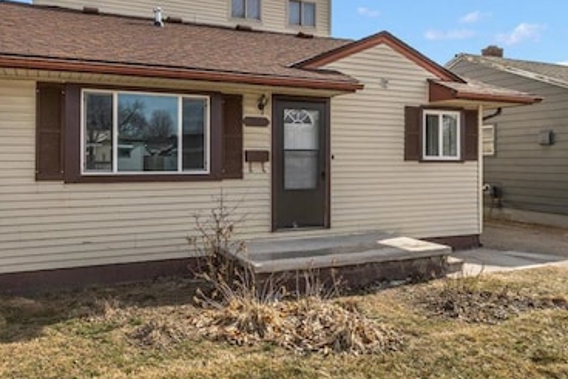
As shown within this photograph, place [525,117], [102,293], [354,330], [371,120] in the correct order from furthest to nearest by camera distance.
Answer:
[525,117]
[371,120]
[102,293]
[354,330]

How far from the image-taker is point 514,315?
5709 millimetres

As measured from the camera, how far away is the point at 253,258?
683 cm

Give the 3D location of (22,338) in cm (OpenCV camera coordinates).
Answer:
(-242, 137, 531)

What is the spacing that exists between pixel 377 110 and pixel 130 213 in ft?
14.0

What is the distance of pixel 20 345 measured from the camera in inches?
201

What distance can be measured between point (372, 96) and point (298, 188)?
2.05m

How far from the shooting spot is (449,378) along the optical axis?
13.7ft

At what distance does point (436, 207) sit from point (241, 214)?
3658mm

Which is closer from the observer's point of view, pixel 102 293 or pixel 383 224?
pixel 102 293

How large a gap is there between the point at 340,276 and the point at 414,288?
0.95 meters

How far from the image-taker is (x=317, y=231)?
853 cm

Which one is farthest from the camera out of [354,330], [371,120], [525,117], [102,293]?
[525,117]

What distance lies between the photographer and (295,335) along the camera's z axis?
5058 millimetres

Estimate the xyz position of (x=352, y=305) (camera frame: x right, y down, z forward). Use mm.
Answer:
(756, 1261, 5932)

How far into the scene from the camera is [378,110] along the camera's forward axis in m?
8.98

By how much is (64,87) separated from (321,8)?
37.0 feet

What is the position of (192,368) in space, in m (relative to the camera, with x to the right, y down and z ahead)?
(-0.71, 1.40, 4.40)

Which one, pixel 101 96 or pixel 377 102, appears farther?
pixel 377 102

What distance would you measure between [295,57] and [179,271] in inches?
157

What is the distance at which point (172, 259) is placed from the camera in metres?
7.67

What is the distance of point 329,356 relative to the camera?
15.2ft
